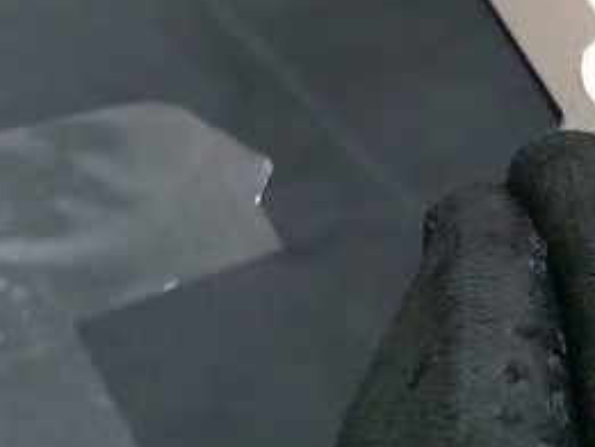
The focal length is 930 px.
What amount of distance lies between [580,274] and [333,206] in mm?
139

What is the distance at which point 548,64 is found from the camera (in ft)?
0.800

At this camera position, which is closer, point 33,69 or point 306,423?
point 306,423

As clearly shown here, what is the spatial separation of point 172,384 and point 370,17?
0.135 m

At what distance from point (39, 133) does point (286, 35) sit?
73 mm

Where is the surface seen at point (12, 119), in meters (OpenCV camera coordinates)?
(-0.060, -0.023, 0.211)

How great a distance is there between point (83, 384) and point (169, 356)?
15mm

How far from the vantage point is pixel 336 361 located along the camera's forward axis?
177 mm

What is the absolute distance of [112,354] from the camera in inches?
6.78

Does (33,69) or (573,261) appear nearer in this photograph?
(573,261)

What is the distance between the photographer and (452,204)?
0.090 metres

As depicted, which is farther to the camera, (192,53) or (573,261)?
(192,53)

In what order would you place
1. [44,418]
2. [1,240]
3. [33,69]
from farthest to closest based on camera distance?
[33,69]
[1,240]
[44,418]

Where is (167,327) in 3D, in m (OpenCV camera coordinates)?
(-0.023, 0.018, 0.178)

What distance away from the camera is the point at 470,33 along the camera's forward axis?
0.877 feet

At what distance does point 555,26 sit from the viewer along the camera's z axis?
239mm

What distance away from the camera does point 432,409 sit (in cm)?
6.1

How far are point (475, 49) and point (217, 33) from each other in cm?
7.3

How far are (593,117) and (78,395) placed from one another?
0.114m

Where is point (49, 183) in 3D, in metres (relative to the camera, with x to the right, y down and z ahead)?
(-0.049, -0.009, 0.199)

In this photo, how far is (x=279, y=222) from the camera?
0.200 metres

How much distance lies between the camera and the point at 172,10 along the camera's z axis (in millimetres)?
252

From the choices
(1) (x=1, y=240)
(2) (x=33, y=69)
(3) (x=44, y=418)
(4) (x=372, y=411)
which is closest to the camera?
(4) (x=372, y=411)
